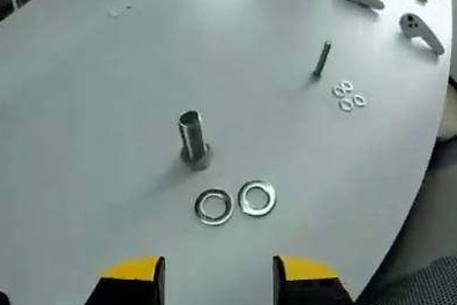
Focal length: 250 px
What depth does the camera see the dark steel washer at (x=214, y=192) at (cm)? 22.8 cm
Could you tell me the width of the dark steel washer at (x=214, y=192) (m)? 0.034 m
